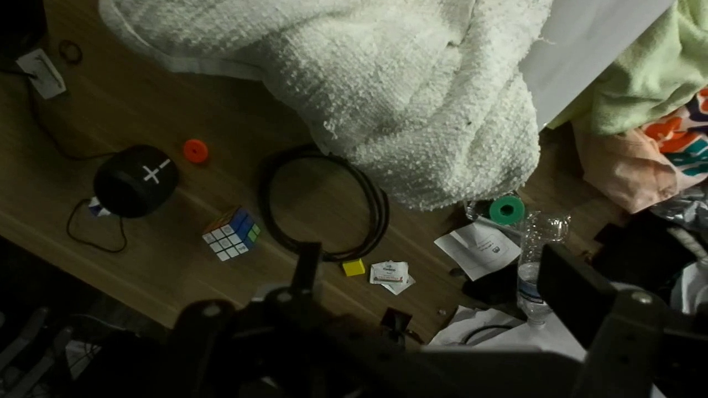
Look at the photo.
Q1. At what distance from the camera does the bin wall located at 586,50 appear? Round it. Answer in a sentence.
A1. The camera is 18 cm from the bin wall located at 586,50.

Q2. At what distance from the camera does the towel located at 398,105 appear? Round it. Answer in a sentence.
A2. The camera is 18 cm from the towel located at 398,105.

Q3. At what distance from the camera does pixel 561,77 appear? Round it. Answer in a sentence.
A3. The camera is 18 cm from pixel 561,77.

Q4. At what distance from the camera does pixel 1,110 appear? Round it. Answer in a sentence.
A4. The camera is 64 cm from pixel 1,110.

